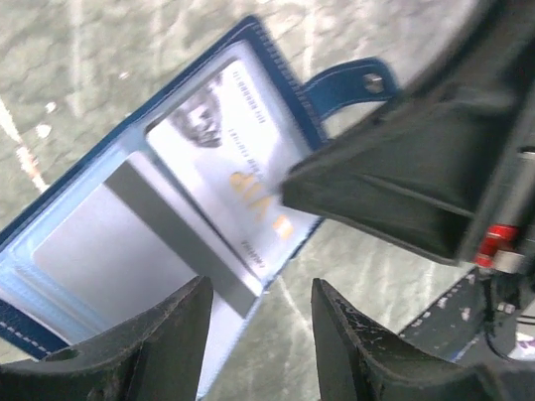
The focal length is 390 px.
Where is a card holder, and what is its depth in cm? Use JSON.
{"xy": [172, 202], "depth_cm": 15.5}
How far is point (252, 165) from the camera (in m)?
0.177
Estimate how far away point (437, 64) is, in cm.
14.9
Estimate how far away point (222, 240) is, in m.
0.171
